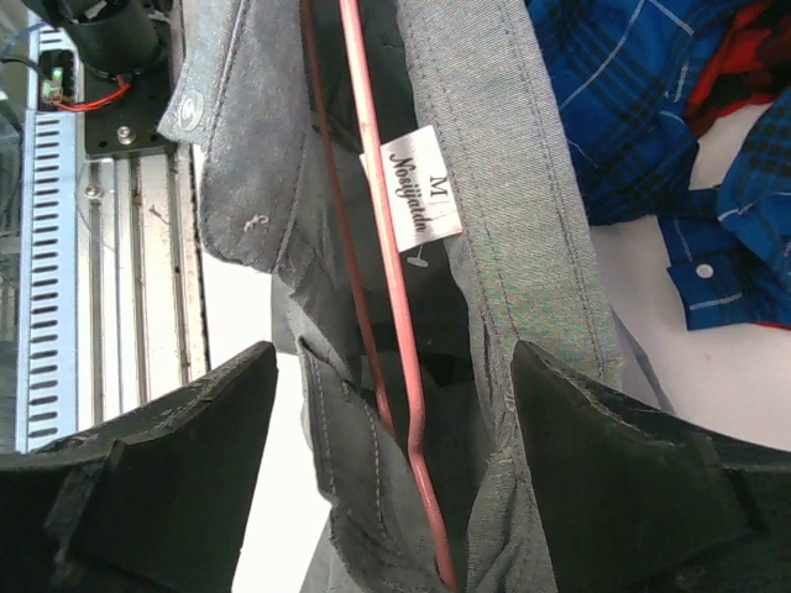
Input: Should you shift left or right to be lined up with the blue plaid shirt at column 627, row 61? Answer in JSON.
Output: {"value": "right"}
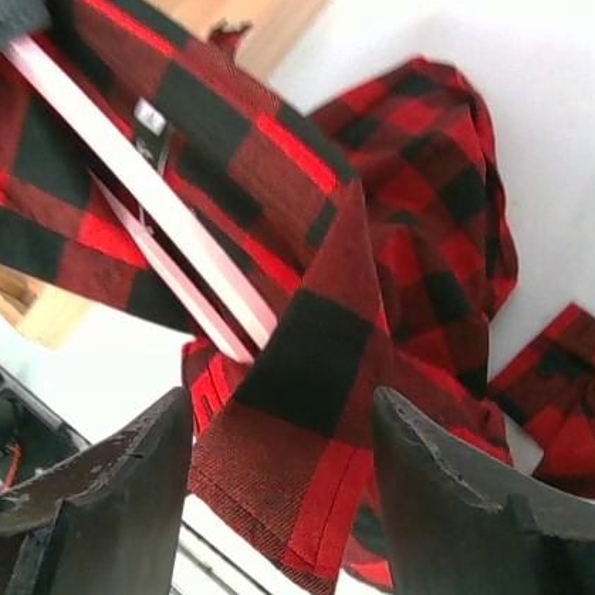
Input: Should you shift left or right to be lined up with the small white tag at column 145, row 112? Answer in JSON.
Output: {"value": "left"}
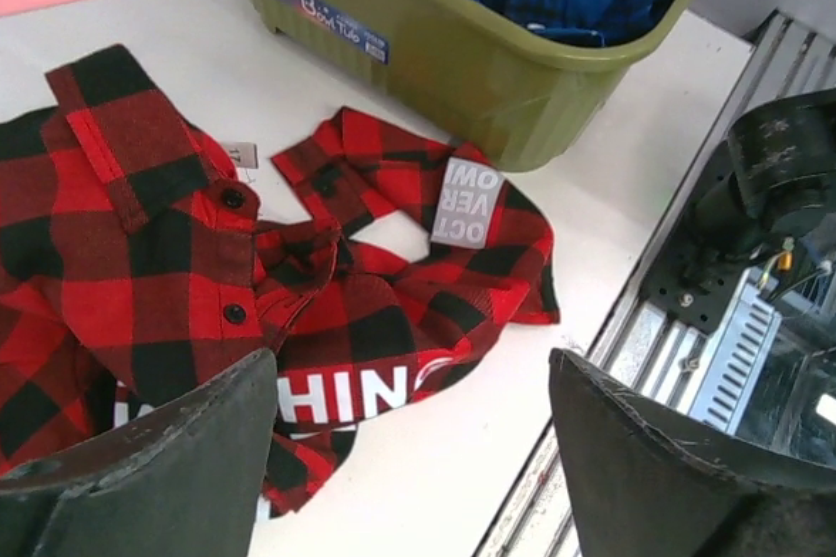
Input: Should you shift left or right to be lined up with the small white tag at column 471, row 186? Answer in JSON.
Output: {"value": "right"}
